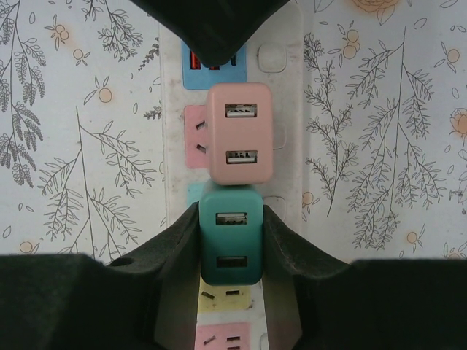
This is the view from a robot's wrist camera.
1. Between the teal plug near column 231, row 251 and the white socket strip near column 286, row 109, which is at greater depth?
the white socket strip
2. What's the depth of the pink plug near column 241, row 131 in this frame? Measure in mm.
about 112 mm
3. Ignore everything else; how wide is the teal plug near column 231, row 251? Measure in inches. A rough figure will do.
about 1 in
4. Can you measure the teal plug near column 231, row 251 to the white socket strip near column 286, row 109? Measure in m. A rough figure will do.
about 0.08 m
